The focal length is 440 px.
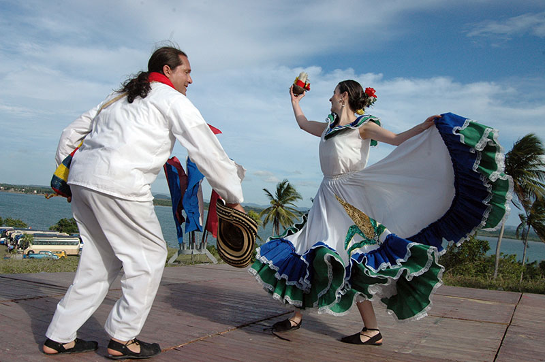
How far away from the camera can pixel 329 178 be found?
12.2 feet

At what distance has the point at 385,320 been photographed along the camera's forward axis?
13.7 feet

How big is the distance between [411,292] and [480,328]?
4.37 ft

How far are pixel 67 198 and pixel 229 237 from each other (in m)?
1.06

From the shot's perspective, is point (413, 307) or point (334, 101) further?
point (334, 101)

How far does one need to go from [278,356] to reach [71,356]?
1.25 m

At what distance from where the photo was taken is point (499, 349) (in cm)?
327

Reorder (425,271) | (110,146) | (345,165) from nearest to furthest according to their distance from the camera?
(110,146) → (425,271) → (345,165)

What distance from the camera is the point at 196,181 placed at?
8219 mm

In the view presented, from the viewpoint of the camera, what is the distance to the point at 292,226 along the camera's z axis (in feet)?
12.1

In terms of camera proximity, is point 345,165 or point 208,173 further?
point 345,165

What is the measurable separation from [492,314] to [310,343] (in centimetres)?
240

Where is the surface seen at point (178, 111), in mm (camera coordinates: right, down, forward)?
(-540, -403, 2547)

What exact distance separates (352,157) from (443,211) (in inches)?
32.7

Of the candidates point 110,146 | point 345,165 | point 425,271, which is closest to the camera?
point 110,146

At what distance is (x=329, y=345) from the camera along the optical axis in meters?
3.24

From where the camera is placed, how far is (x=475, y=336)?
3.65m

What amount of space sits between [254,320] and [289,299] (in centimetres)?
80

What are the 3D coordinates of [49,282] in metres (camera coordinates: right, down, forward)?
(-2.58, 1.17, 5.11)

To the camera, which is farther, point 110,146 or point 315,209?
point 315,209

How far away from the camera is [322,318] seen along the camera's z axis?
13.6ft

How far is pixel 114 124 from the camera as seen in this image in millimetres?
2543

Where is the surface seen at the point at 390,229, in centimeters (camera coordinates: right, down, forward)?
(93, 38, 347)
